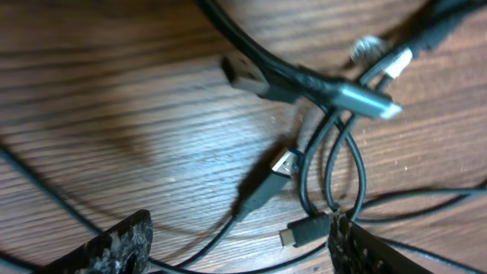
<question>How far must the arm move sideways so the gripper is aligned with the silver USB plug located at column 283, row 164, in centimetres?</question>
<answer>right by 1.9 cm</answer>
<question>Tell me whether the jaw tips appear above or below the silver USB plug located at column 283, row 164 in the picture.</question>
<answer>below</answer>
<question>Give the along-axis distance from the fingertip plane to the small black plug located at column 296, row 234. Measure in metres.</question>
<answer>0.029 m</answer>
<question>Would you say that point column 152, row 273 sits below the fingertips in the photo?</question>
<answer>yes</answer>
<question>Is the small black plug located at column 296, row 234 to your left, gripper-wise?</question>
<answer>no</answer>
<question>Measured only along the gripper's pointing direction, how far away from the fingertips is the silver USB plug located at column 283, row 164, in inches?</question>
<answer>1.1 in</answer>
